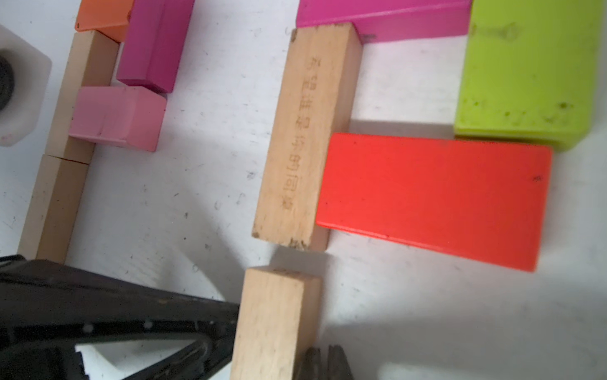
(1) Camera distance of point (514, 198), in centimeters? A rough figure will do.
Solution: That's 7 centimeters.
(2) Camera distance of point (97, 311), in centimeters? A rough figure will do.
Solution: That's 9 centimeters.
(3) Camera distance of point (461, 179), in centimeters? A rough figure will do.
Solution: That's 8 centimeters.
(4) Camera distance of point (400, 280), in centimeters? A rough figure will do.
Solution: That's 9 centimeters.
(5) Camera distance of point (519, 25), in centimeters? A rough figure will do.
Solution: That's 7 centimeters.
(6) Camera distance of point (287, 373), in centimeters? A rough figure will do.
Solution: That's 9 centimeters.
